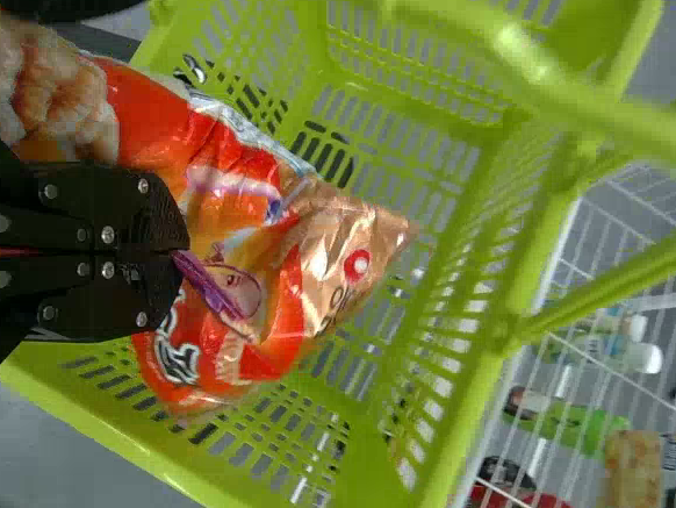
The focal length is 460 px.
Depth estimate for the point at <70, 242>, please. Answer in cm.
Approx. 11.6 cm
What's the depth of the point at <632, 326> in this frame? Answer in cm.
Approx. 65.1 cm
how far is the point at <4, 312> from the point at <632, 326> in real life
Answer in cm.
Approx. 74.5 cm
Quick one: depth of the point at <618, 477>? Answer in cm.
Approx. 44.2 cm
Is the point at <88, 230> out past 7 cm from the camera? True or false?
True
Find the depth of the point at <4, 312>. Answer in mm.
Approx. 108 mm
